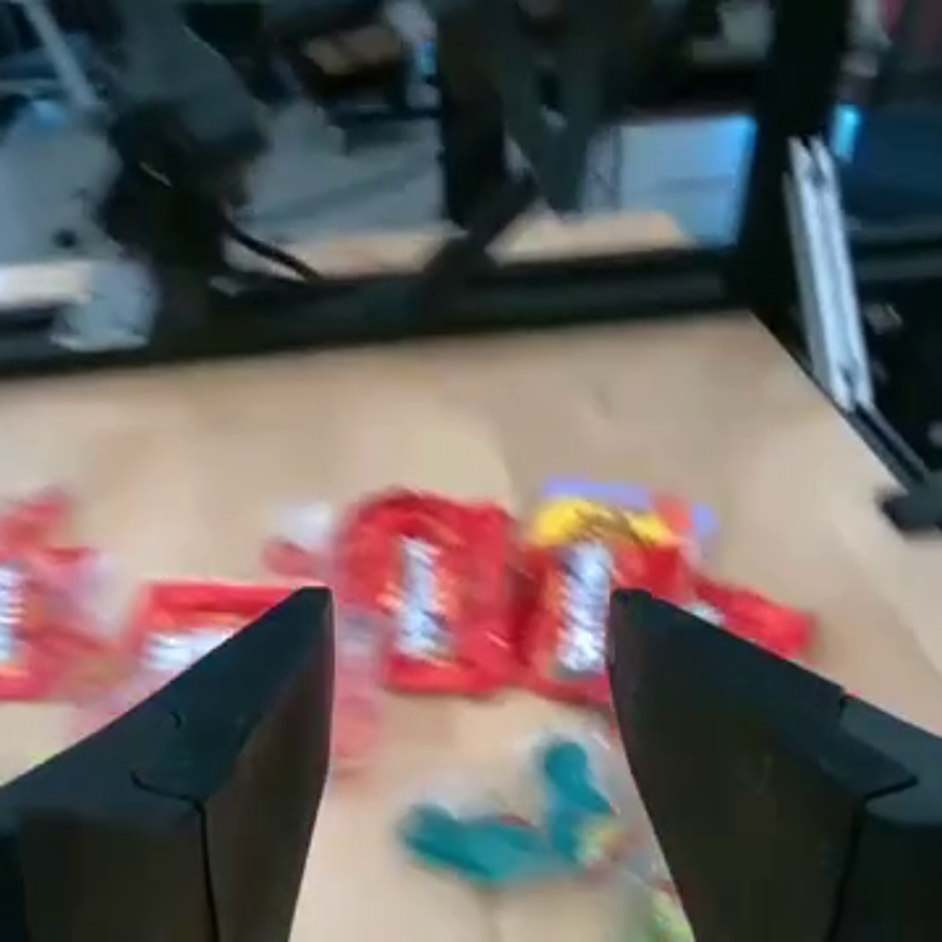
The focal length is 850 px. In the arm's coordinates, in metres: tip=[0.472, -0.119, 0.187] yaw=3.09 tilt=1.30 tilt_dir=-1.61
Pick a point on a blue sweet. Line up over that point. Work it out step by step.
Blue sweet: at (571, 788)
Spot straight below the gripper: below the image
Offset right in the image: about 0.035 m
Offset up in the image: about 0.093 m
Image right, in the arm's axes = (cos(yaw), sin(yaw)) = (cos(3.09), sin(3.09)) = (-0.999, 0.052)
Image up, in the arm's axes = (-sin(yaw), cos(yaw)) = (-0.052, -0.999)
Move = offset right * image right + offset up * image up = 0.035 * (-0.999, 0.052) + 0.093 * (-0.052, -0.999) = (-0.040, -0.091) m
Target = tip + move = (0.472, -0.119) + (-0.040, -0.091) = (0.432, -0.210) m
Distance to move = sqrt((-0.040)^2 + (-0.091)^2) = 0.099 m
Lined up before moving (within 0.02 m)? 0.099 >= 0.02, so no
